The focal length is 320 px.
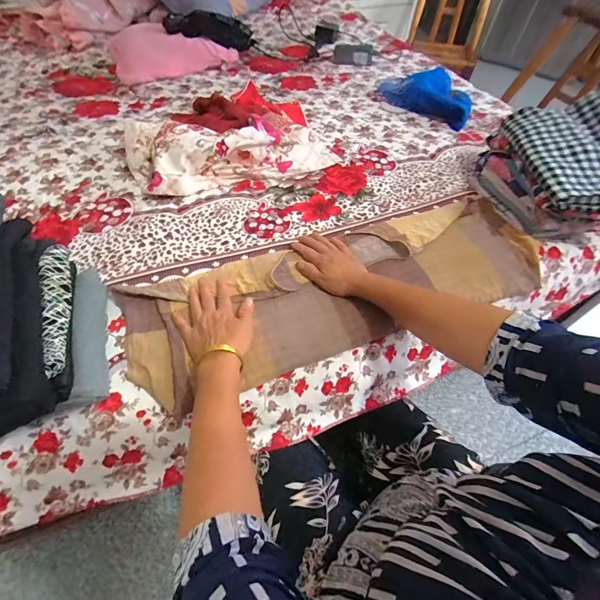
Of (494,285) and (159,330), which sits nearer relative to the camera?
(159,330)

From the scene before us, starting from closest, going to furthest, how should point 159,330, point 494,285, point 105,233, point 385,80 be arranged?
point 159,330 → point 494,285 → point 105,233 → point 385,80

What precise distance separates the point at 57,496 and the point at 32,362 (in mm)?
183

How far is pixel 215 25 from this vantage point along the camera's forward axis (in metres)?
1.015

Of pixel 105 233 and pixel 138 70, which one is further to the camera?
pixel 138 70

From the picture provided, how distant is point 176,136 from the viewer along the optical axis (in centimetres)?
63.3

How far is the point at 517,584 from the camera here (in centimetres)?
18.1

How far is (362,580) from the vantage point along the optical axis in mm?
348

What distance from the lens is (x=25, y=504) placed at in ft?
1.252

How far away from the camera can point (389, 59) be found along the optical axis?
3.415 ft

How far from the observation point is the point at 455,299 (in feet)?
1.271

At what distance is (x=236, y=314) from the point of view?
463 millimetres

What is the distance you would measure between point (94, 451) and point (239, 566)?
0.266 meters

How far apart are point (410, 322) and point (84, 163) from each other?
2.406ft

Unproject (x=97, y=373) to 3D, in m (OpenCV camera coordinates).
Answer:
(-0.254, 0.092, 0.407)

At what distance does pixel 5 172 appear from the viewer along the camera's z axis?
0.657 m

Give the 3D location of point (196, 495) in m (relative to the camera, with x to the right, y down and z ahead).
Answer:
(-0.091, 0.171, 0.285)

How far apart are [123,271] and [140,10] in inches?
46.01

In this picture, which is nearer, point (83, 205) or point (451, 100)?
point (83, 205)

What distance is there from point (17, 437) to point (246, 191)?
519 mm

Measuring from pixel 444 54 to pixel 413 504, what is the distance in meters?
1.766

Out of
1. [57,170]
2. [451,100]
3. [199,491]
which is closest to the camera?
[199,491]

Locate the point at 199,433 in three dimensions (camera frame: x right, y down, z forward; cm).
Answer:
(-9.9, 13.2, 32.1)
